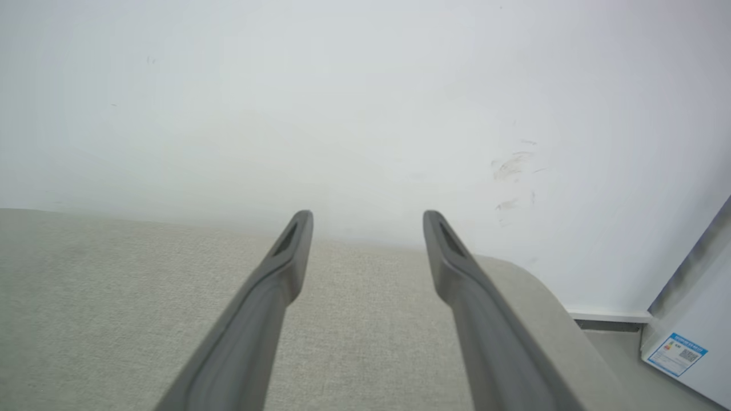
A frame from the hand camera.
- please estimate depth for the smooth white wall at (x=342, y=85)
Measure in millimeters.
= 528
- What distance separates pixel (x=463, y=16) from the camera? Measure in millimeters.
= 473
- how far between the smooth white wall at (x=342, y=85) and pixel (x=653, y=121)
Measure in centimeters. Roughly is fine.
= 62
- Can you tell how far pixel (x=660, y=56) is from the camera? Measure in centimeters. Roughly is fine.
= 48
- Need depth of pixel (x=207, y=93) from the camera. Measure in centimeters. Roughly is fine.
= 54
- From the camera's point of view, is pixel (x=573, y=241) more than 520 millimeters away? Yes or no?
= Yes.
